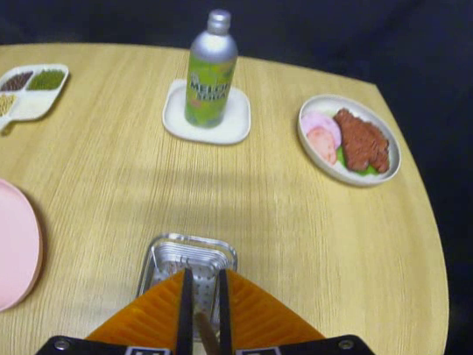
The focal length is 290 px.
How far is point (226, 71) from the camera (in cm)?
34.4
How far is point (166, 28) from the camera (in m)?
0.615
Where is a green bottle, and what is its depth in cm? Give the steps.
Pixel: (212, 73)
Endpoints: (187, 64), (233, 72)
Size in pixels = √((233 - 187)² + (72 - 64)²) = 47 px
Physical size ≈ 5.9 cm
Distance from the camera = focal length × physical size / size in pixels = 290 × 5.9 / 47 = 36.4 cm
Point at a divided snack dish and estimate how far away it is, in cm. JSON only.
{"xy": [27, 91], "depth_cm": 43.8}
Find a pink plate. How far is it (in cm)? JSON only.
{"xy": [0, 262], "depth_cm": 26.4}
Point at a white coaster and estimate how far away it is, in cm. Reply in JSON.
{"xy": [208, 133], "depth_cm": 42.9}
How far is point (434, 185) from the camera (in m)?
0.626
